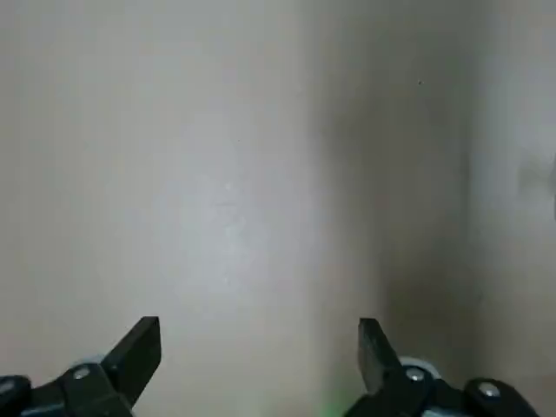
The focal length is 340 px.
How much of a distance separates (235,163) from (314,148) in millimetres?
133

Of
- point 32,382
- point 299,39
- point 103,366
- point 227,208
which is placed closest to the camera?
point 103,366

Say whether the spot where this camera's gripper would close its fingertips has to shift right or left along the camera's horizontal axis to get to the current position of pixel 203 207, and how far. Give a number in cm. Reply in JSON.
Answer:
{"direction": "left", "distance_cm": 12.1}

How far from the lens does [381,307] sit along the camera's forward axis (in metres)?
0.616

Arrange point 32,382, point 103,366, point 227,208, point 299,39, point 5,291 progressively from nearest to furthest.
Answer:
1. point 103,366
2. point 299,39
3. point 227,208
4. point 5,291
5. point 32,382

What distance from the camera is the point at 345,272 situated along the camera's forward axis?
0.602 m

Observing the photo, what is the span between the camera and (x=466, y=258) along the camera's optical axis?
0.593m

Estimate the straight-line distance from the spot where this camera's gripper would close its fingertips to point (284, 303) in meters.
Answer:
0.476

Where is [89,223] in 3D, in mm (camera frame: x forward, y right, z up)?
(587, -332, -18)

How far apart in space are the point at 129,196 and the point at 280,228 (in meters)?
0.265

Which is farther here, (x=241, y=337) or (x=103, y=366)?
(x=241, y=337)

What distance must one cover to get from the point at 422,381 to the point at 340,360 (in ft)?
1.985

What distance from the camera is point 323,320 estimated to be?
62.4cm

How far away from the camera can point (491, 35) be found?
511mm

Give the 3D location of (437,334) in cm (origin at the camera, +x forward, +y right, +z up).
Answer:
(62.7, 29.6, -22.6)

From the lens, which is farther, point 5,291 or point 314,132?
point 5,291

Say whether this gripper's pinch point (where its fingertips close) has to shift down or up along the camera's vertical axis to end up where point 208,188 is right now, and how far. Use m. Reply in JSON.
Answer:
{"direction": "up", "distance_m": 0.092}

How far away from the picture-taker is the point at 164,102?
539mm

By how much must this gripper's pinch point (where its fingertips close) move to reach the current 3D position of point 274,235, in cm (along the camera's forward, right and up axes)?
(43.2, -0.1, 1.1)

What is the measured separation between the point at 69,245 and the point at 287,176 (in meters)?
0.406

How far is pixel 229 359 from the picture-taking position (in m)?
0.646

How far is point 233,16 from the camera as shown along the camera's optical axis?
0.509m

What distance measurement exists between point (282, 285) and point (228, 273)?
3.91 inches

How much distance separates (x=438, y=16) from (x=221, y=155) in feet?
1.301

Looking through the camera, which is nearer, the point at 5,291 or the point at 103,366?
the point at 103,366

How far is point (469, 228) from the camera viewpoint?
0.581 meters

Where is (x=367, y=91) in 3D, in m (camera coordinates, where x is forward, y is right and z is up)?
(0.531, 0.138, 0.193)
